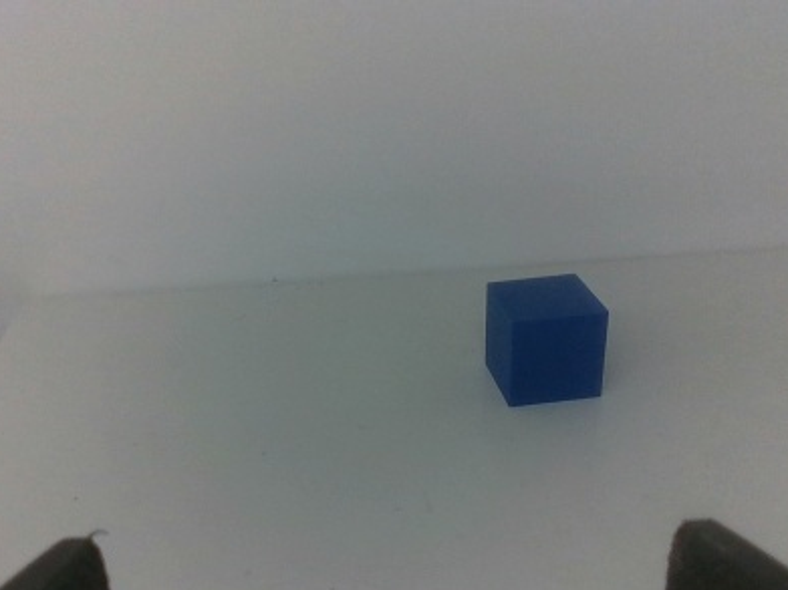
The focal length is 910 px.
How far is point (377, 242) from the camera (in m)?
0.618
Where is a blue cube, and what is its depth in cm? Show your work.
Location: (549, 319)
Edge pixels: (541, 279), (553, 401)
Apparent size = √((553 − 541)² + (401 − 279)²) = 123 px
Physical size ≈ 6.5 cm
Depth = focal length × physical size / apparent size = 910 × 6.5 / 123 = 48.1 cm
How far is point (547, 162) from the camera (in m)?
0.598
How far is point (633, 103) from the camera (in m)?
0.583
